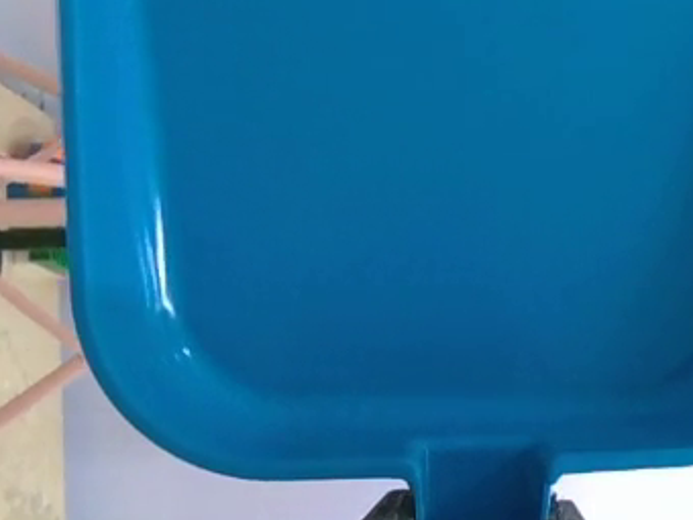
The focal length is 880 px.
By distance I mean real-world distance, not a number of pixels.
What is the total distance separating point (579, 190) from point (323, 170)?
42 mm

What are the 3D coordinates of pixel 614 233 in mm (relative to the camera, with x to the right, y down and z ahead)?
(45, -5, 142)

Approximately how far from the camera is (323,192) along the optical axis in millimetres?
146

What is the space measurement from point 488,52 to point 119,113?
5.8cm

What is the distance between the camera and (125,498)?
0.948m

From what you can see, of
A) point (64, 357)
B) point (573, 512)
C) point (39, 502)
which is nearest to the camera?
point (573, 512)

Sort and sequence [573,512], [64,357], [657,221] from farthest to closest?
[64,357] > [657,221] > [573,512]

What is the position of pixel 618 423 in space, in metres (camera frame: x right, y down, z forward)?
(0.043, 0.026, 0.134)

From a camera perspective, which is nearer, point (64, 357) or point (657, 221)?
point (657, 221)

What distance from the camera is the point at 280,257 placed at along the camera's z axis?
0.478ft

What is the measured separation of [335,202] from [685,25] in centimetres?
6.5

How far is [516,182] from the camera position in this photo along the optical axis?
14.4 cm

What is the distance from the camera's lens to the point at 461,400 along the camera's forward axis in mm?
143

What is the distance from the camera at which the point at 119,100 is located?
0.473 feet

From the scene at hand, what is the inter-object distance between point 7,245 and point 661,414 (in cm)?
71.3

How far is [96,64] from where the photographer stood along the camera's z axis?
140 mm

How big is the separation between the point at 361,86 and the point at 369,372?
4.6 centimetres

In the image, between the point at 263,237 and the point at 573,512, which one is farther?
the point at 263,237

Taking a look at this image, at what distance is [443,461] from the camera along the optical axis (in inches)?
5.02

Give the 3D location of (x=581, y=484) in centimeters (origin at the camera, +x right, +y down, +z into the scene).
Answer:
(25.2, 24.1, 90.2)

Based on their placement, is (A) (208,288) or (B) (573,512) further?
(A) (208,288)

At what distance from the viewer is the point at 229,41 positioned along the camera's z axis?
5.80 inches
